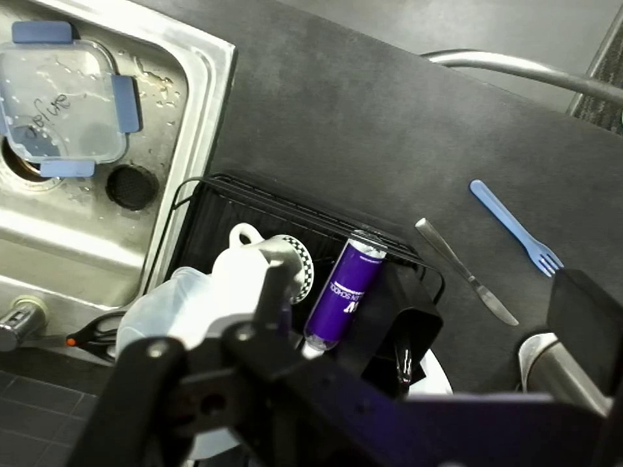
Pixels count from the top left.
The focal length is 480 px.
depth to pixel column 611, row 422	7.5 centimetres
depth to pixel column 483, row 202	60.7 centimetres
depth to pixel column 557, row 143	57.9 centimetres
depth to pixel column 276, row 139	58.7 centimetres
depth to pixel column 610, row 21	127.1 centimetres
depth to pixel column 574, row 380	58.6 centimetres
